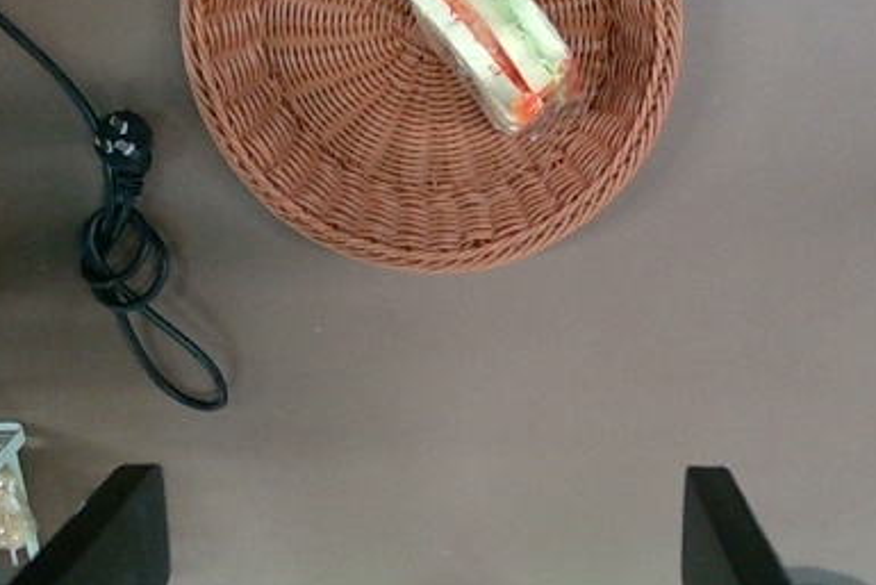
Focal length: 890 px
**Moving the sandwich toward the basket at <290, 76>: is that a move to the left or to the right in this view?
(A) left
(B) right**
(A)

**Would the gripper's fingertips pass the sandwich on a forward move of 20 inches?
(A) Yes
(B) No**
(A)

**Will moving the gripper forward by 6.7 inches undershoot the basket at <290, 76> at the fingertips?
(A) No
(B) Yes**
(B)

